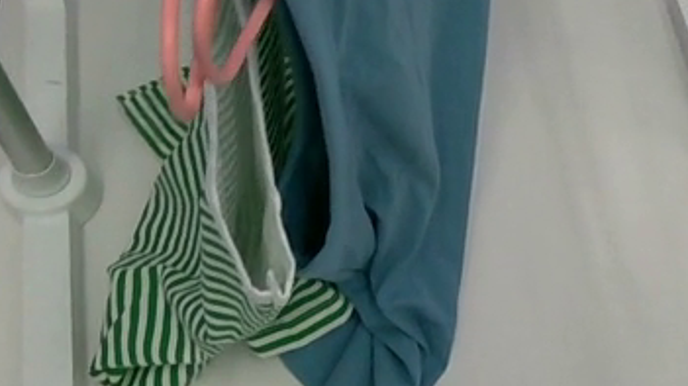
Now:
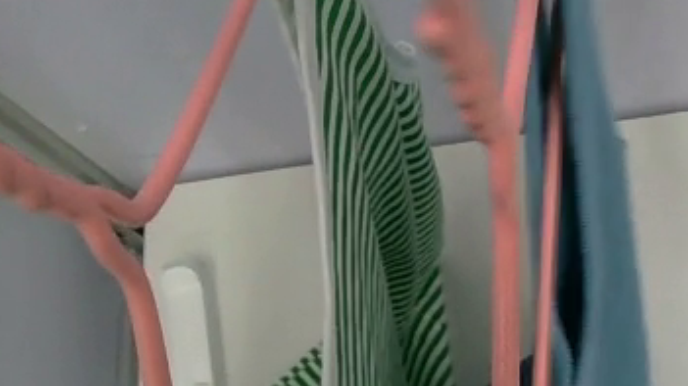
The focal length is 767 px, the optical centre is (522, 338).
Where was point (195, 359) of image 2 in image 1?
[49, 59]
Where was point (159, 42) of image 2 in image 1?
out of view
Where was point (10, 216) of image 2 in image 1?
out of view
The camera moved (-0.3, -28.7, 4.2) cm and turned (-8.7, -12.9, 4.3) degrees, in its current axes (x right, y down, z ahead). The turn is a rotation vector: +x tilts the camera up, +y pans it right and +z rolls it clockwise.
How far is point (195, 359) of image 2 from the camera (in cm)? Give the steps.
In image 1: (49, 59)
Lens distortion: small
Without the rotation = (49, 59) rotated by (8.7, 12.9, -4.3) degrees = (219, -13)
Parallax in y = -13 - 359 = -372 px
Pixels from centre = -13 - 338 = -351 px
Depth = (focal length * move down - pixels from centre * move ahead) / parallax = (767 * (-28.7) - (-351) * 4.2) / (-372) = (-22012.9 - (-1474.2)) / (-372) = -20538.7 / (-372) = 55.2 cm
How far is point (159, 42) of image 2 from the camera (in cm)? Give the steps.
In image 1: out of view, so can't triangulate
Depth ≈ 45.6 cm
